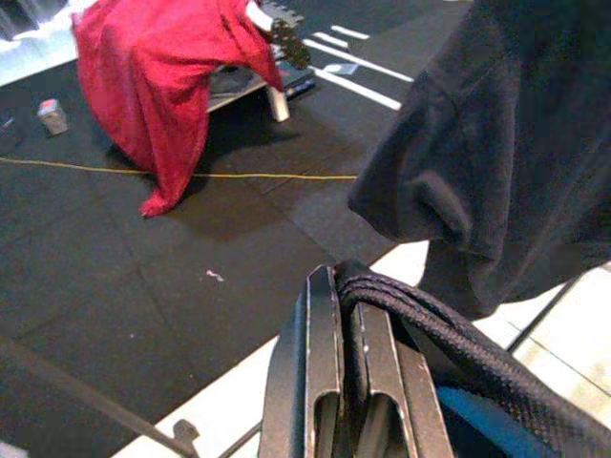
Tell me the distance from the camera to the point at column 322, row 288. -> 8.6cm
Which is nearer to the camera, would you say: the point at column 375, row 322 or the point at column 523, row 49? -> The point at column 375, row 322
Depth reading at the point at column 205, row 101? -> 113.1cm
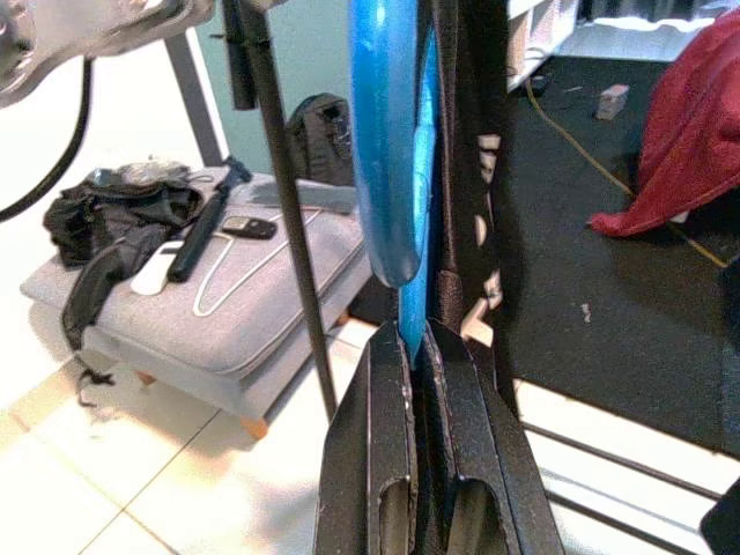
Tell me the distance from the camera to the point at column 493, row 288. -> 14.0cm
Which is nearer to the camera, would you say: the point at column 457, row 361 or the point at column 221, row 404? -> The point at column 457, row 361
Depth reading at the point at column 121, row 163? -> 104.5cm
